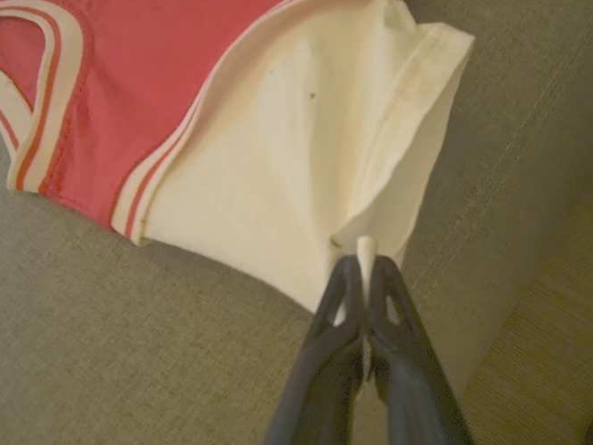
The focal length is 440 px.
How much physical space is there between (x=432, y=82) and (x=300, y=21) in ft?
0.209

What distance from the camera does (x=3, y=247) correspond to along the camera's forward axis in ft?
0.730

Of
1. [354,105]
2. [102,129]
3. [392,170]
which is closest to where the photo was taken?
[392,170]

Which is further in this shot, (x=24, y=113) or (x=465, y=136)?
(x=24, y=113)

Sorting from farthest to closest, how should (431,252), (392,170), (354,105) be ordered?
(431,252)
(354,105)
(392,170)

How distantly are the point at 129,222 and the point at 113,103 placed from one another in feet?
0.211

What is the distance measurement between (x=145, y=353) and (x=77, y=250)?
0.059 meters

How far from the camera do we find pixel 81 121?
22.4cm

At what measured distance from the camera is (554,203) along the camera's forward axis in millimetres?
194

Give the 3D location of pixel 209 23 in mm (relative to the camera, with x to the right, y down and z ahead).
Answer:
(-41, -95, 216)

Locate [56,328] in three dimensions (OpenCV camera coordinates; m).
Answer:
(-0.103, 0.046, 0.203)

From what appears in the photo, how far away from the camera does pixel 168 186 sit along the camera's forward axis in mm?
189

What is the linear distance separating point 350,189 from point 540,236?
0.379ft

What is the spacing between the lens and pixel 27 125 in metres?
0.234

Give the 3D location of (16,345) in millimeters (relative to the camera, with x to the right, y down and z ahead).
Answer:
(-121, 54, 205)

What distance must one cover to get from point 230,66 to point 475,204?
120mm

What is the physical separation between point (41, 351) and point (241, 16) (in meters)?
0.173

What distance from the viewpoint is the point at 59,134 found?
0.226m

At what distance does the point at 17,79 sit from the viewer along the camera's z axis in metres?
0.250

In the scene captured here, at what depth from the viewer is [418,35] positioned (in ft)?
0.487

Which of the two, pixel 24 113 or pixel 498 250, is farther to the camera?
pixel 24 113

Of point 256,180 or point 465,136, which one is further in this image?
point 465,136

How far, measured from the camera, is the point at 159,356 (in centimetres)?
18.9
